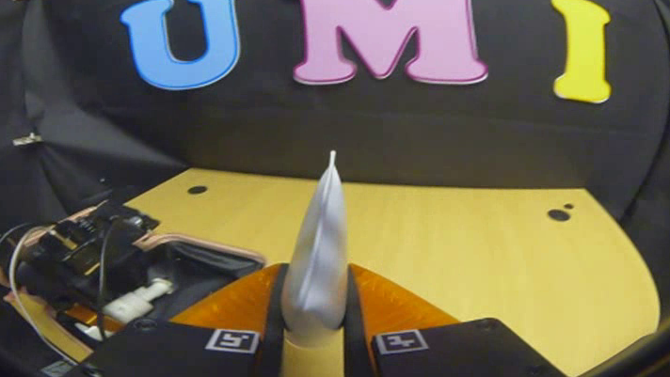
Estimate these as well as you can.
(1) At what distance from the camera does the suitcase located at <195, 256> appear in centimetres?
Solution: 37.6 cm
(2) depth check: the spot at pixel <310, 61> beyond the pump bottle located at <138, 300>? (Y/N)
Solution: Y
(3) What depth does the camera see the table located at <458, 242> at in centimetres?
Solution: 46.2 cm
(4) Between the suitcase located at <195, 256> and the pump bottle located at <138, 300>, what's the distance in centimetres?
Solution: 12.5 cm
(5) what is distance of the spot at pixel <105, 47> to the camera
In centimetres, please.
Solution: 44.3 cm
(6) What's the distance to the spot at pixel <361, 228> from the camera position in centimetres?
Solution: 51.7 cm
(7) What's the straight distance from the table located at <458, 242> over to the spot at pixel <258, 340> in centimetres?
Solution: 46.4 cm
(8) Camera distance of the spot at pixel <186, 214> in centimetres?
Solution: 57.8 cm
